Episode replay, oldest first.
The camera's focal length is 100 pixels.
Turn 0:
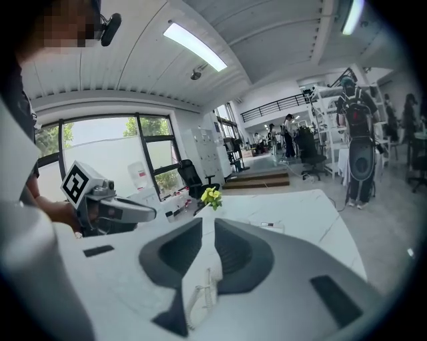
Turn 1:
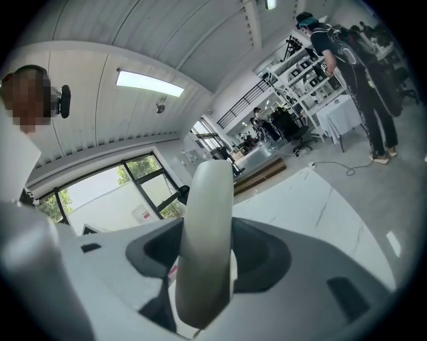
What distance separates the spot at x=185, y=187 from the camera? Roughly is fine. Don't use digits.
Two hundred twenty centimetres.
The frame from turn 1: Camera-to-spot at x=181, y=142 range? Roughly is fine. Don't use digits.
Three hundred sixty centimetres.
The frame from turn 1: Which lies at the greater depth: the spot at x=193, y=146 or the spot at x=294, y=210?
The spot at x=193, y=146.
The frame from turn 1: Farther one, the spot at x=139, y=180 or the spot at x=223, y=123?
The spot at x=223, y=123.
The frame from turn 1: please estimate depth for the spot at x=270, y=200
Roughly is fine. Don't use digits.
Forty-six centimetres.
